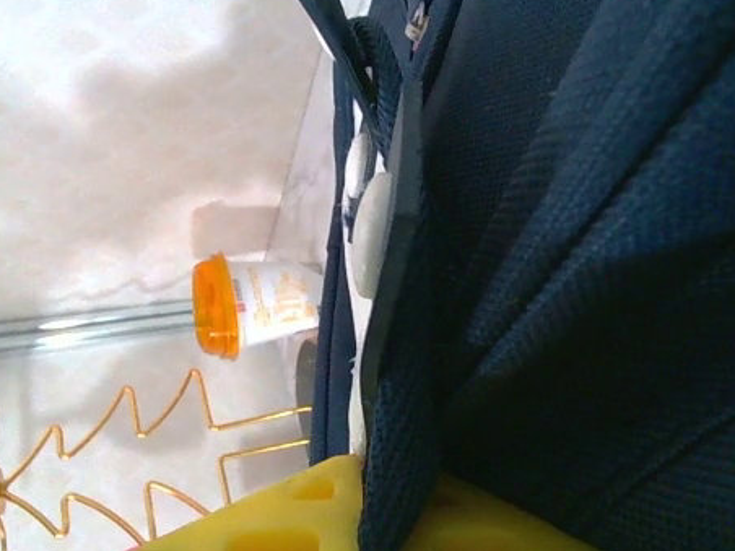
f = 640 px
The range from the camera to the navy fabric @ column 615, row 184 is 6.5 centimeters.
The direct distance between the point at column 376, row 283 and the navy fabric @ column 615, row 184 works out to 2.8 centimeters.
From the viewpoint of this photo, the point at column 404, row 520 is 6.8 centimeters away.
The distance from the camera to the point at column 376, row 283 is 7.5 centimeters.
